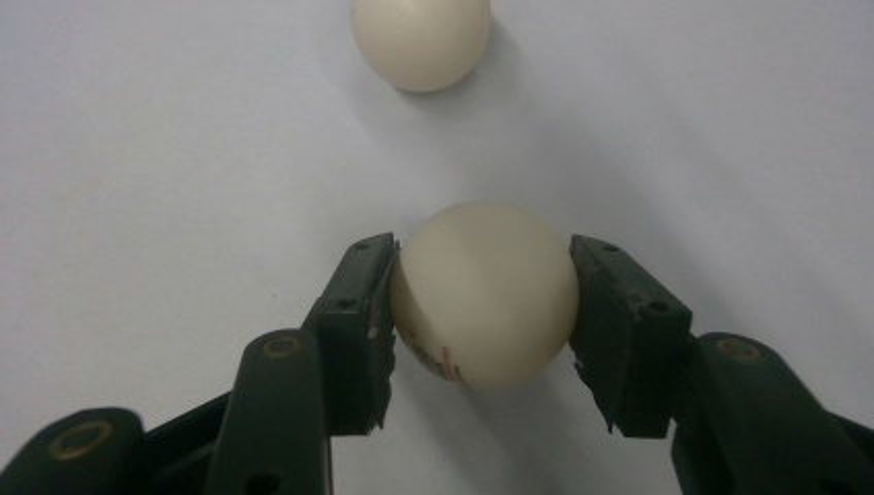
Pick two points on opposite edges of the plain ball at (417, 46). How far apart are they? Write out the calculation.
Actual size ≈ 3.5 cm
Edge pixels: (359, 46), (485, 46)
Size in pixels = 485 − 359 = 126 px
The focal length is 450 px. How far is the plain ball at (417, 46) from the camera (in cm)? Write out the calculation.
Depth = focal length × actual size / size in pixels = 450 × 3.5 / 126 = 12.5 cm
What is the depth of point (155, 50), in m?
0.15
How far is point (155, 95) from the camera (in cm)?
14.5
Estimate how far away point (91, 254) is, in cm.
13.6
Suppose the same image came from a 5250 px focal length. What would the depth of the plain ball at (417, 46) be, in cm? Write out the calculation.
Depth = focal length × actual size / size in pixels = 5250 × 3.5 / 126 = 145.8 cm
